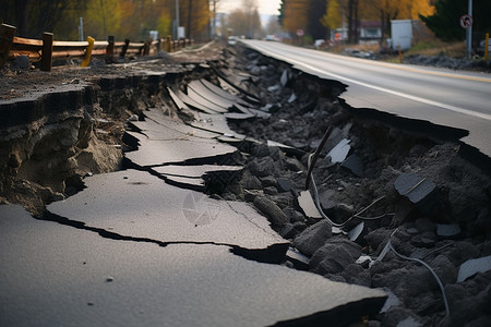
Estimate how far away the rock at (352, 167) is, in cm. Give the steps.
Endpoints: (342, 161), (363, 175)
Physical size ≈ 29.6 cm
Apparent size = sqrt((363 - 342)^2 + (175 - 161)^2) = 25 px
Focal length ≈ 590 px
Distance = focal length * physical size / apparent size = 590 * 29.6 / 25 = 698.6 cm
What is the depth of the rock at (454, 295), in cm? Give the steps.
Endpoints: (448, 303), (466, 289)
Physical size ≈ 12.1 cm
Apparent size = sqrt((466 - 448)^2 + (303 - 289)^2) = 23 px
Distance = focal length * physical size / apparent size = 590 * 12.1 / 23 = 310.4 cm
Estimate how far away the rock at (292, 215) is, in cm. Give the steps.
Endpoints: (282, 210), (305, 221)
Physical size ≈ 22.6 cm
Apparent size = sqrt((305 - 282)^2 + (221 - 210)^2) = 25 px
Distance = focal length * physical size / apparent size = 590 * 22.6 / 25 = 533.4 cm
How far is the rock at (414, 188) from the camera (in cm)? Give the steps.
Endpoints: (397, 176), (427, 195)
Physical size ≈ 27.2 cm
Apparent size = sqrt((427 - 397)^2 + (195 - 176)^2) = 36 px
Distance = focal length * physical size / apparent size = 590 * 27.2 / 36 = 445.8 cm
